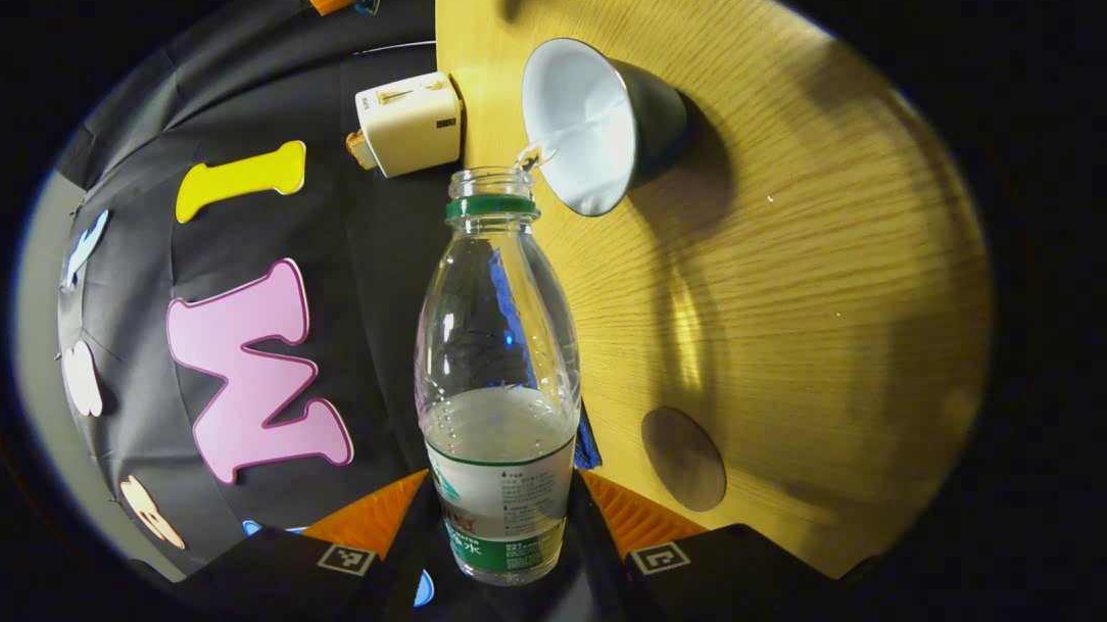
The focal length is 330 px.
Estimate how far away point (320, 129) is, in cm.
49.9
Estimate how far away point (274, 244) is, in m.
0.45
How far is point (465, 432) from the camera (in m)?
0.09
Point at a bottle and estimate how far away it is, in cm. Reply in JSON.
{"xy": [496, 389], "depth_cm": 9.3}
